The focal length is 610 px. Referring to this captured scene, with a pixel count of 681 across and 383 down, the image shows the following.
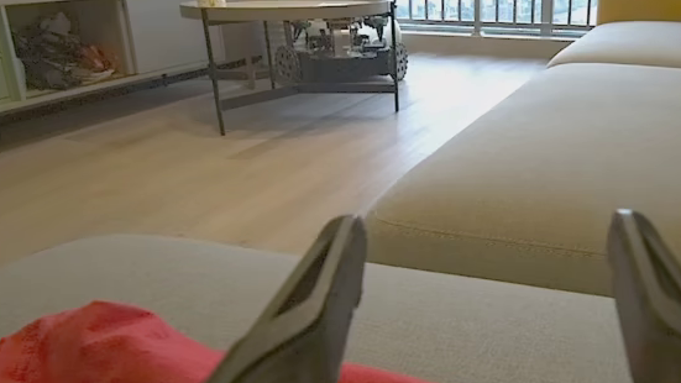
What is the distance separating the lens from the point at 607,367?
0.378 metres

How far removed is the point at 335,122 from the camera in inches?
98.15

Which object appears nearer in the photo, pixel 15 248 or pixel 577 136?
pixel 577 136

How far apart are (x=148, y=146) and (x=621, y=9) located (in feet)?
6.669

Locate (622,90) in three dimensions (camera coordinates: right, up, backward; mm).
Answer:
(587, 206, -1194)

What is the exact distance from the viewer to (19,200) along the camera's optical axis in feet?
6.441

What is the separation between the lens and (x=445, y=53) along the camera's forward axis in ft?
12.937

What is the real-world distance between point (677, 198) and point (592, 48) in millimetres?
1282

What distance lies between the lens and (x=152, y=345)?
345mm

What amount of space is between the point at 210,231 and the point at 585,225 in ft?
3.776

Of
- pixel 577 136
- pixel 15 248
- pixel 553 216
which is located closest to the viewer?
pixel 553 216

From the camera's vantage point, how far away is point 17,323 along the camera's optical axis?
52.8 cm

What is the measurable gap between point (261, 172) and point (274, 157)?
0.484 feet

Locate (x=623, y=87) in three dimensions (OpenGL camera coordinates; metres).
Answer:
(0.601, 0.218, -1.217)

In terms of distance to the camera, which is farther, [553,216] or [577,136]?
[577,136]

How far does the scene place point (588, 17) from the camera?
3.597m

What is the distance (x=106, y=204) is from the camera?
187.7 centimetres

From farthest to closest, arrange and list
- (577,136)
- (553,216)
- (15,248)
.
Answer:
(15,248) → (577,136) → (553,216)

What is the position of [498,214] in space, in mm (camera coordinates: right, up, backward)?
(185, -29, -706)

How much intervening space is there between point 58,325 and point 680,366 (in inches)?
14.53

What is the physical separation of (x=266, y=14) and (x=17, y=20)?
1.035 m

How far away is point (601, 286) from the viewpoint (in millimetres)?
627
